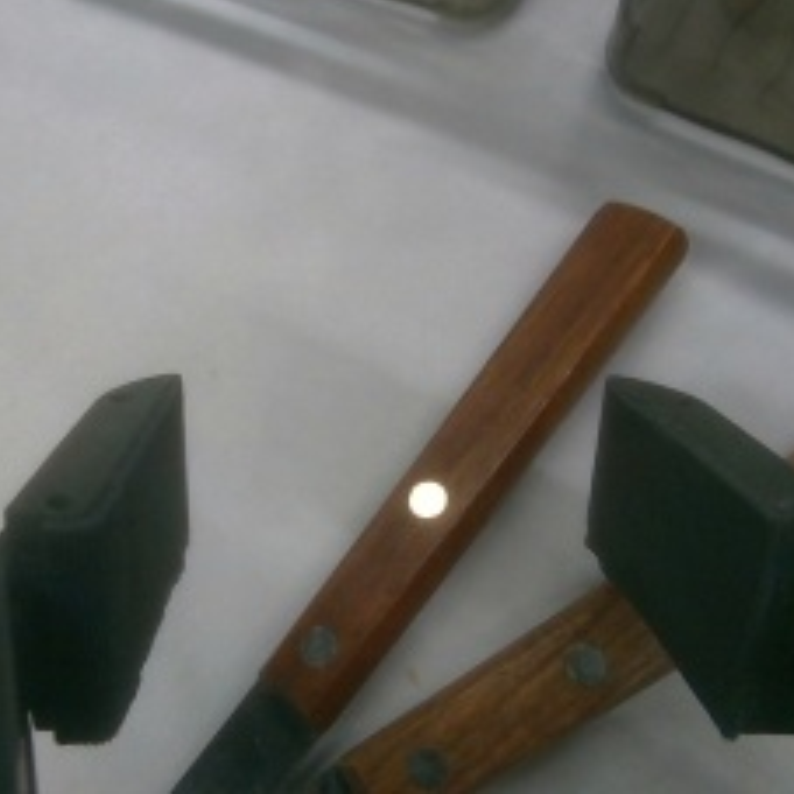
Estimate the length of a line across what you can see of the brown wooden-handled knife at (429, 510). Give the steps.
Real size ≈ 1.4 cm
Edges: (396, 486), (469, 540)
Size in the image = sqrt((469 - 396)^2 + (540 - 486)^2) = 91 px
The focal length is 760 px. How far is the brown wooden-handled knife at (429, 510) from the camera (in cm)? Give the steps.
Depth = focal length * real size / size in the image = 760 * 1.4 / 91 = 11.7 cm
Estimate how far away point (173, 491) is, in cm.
9.0
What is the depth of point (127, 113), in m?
0.161
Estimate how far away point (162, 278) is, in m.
0.149
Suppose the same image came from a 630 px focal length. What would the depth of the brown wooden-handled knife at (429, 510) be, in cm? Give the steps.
Depth = focal length * real size / size in the image = 630 * 1.4 / 91 = 9.7 cm
